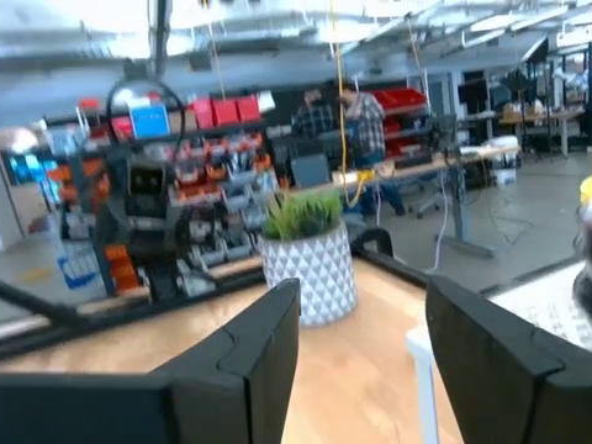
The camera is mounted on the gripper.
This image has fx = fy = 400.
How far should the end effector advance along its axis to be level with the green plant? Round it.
42 centimeters or so.

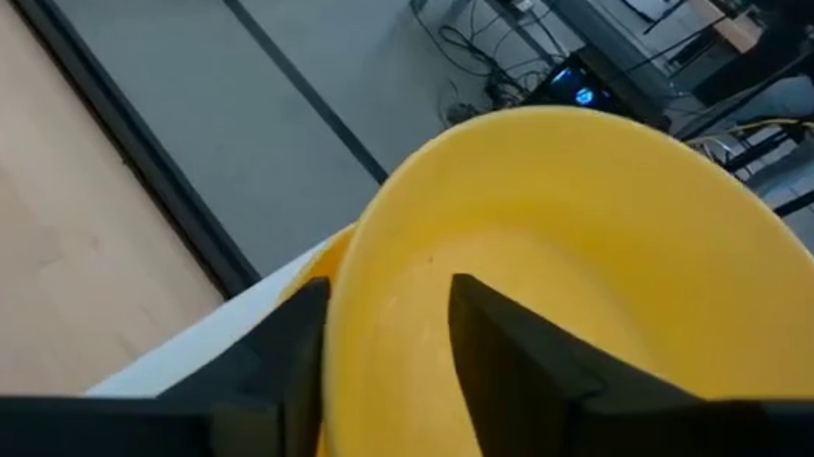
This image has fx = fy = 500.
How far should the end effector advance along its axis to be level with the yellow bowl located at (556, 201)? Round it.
3 centimeters or so.

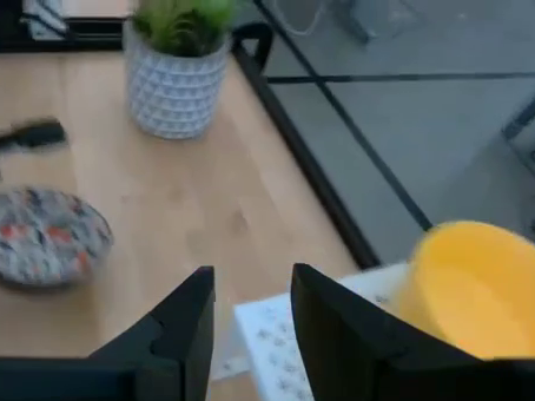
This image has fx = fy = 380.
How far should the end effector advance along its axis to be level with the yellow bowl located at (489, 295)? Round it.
14 centimeters or so.

